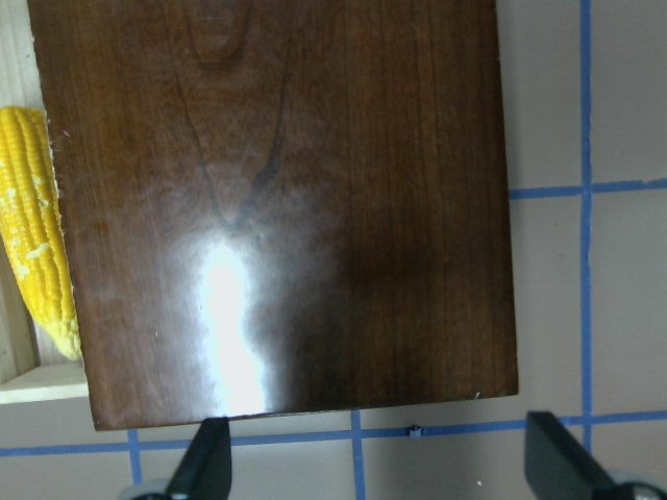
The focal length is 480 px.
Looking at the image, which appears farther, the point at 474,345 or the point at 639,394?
the point at 639,394

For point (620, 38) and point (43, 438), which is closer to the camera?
point (620, 38)

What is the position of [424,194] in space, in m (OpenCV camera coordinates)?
(0.050, -0.033, 0.275)

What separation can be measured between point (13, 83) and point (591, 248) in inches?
20.83

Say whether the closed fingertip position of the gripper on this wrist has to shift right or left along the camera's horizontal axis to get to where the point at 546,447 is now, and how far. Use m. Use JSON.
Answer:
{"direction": "right", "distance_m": 0.044}

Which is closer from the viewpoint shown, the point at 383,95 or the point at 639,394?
the point at 383,95

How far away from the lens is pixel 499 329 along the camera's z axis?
28.2 cm

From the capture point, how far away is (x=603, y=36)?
46.2 centimetres

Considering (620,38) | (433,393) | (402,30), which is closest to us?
(402,30)

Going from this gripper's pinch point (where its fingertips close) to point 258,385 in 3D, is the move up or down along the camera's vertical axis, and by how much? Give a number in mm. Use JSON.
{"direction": "down", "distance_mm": 24}

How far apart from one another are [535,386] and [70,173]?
46.2cm

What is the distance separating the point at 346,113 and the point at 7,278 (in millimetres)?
289

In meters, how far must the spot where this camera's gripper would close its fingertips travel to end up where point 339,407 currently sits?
0.14

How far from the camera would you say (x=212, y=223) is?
0.28m

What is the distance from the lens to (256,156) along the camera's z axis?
0.904 feet

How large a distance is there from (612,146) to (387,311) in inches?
13.23

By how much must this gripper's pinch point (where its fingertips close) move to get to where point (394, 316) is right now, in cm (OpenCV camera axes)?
(2.2, -2.0, 12.4)

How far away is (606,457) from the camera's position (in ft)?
1.67

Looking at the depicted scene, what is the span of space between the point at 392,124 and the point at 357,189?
4.1 cm

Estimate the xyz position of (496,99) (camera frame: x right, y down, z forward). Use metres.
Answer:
(0.089, -0.084, 0.267)

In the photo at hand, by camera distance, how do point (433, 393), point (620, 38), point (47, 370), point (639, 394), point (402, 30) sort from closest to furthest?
point (402, 30) → point (433, 393) → point (47, 370) → point (620, 38) → point (639, 394)

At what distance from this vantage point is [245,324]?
0.944 ft

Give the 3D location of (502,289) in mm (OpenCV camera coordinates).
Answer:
(96, 21, 279)

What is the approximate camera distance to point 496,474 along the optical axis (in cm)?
51.2

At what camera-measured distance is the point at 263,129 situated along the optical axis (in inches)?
10.78

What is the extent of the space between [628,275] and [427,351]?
316 millimetres

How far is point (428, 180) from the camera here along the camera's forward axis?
27.4 cm
